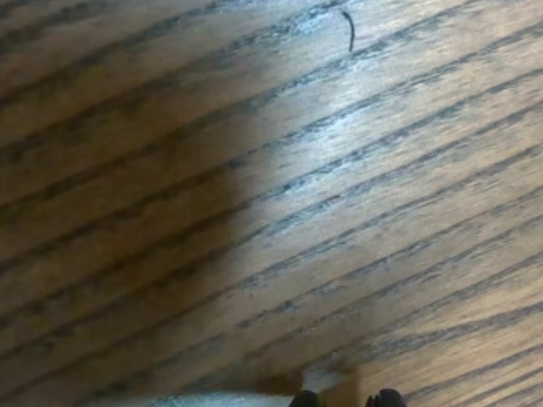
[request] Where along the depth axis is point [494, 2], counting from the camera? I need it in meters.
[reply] Close to 0.090 m.
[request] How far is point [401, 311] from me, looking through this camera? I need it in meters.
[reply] Around 0.102 m.
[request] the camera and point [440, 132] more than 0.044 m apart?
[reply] yes
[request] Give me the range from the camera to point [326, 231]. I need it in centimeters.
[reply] Approximately 9.5 cm.
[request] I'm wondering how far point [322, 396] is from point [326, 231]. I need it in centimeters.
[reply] They're about 3.4 cm apart.
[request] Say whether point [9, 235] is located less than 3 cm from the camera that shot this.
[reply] no
